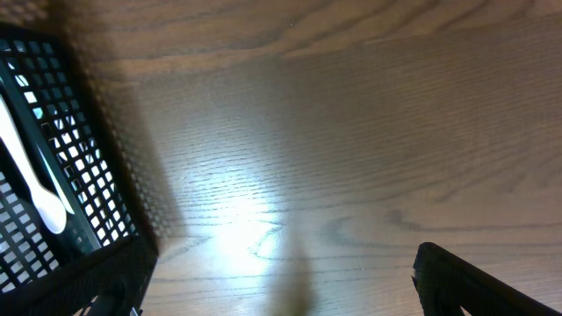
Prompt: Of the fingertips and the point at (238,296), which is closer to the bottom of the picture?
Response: The point at (238,296).

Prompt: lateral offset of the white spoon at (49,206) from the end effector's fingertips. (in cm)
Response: Left: 24.6cm.

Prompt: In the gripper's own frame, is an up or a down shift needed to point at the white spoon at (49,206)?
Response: Down.

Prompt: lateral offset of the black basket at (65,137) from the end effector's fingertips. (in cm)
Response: Left: 17.6cm.

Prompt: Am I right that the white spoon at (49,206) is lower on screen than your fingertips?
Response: No.

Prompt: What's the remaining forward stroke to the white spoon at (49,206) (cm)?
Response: 17.9cm.

